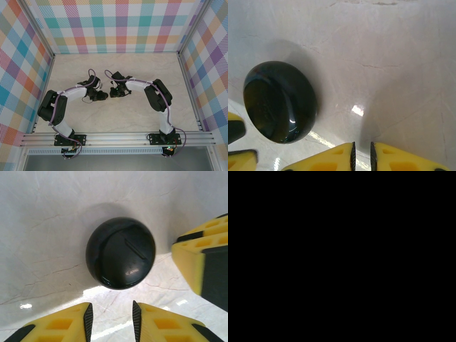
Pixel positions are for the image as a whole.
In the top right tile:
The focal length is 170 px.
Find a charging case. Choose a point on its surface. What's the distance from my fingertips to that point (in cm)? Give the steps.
Where the fingertips would meet: pixel (362, 151), depth ≈ 9.3 cm
Charging case: pixel (278, 101), depth ≈ 8.6 cm
Forward = object depth − fingertip depth = 8.6 − 9.3 = -0.7 cm
Right of the fingertips ≈ -4.3 cm
Down from the fingertips ≈ -2.8 cm
Straight-line distance = √(forward² + right² + down²) = √((-0.7)² + (-4.3)² + (-2.8)²) = 5.2 cm
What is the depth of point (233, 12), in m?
0.11
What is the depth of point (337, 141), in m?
0.10
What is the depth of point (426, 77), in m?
0.07
